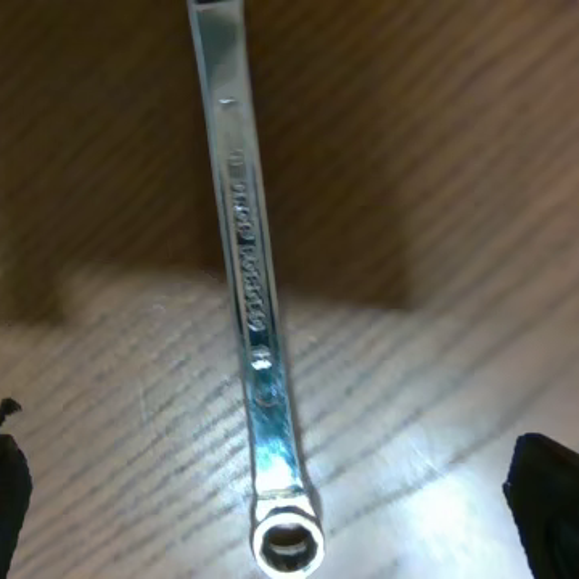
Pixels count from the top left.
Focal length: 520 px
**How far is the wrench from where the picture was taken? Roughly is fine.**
14 cm

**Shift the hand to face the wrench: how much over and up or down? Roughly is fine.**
right: 1 cm, down: 5 cm

